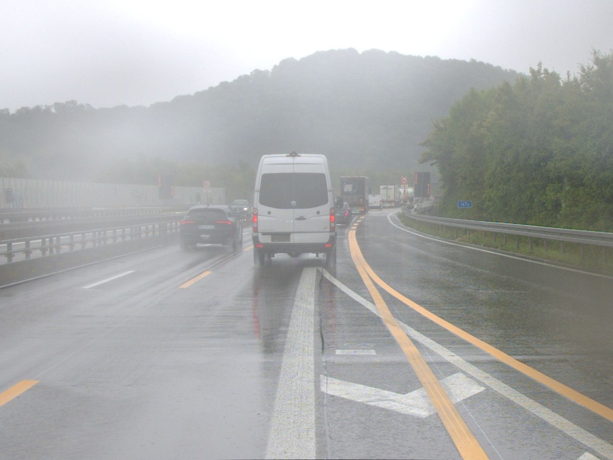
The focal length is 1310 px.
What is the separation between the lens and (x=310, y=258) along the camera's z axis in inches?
1182

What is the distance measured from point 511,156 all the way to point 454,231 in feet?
22.4

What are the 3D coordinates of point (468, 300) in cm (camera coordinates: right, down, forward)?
(632, 273, 5116)

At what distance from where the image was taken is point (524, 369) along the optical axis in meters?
11.9

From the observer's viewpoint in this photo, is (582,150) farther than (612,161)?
Yes

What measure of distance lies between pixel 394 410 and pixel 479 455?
5.96 feet

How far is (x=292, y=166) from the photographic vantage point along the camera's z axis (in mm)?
29960

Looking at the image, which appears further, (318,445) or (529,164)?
(529,164)

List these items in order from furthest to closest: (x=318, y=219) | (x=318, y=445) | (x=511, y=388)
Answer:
(x=318, y=219), (x=511, y=388), (x=318, y=445)

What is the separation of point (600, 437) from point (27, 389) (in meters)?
4.80

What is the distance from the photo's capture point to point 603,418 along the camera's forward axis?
920cm

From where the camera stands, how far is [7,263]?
897 inches

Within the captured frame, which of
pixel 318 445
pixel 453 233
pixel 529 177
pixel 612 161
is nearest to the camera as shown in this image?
pixel 318 445

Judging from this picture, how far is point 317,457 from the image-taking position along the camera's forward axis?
310 inches

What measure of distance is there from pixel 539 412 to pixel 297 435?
1.99m

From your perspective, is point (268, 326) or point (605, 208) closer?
point (268, 326)

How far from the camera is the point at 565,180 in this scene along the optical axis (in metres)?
52.5

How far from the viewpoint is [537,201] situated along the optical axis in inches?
2191

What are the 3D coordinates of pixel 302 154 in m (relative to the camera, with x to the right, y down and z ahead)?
(-0.10, -1.72, 30.06)

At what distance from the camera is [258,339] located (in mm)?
29816

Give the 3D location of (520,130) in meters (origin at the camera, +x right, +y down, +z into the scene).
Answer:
(9.64, -4.47, 59.07)

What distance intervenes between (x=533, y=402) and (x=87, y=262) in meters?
21.3

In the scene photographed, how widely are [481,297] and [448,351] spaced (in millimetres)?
38152
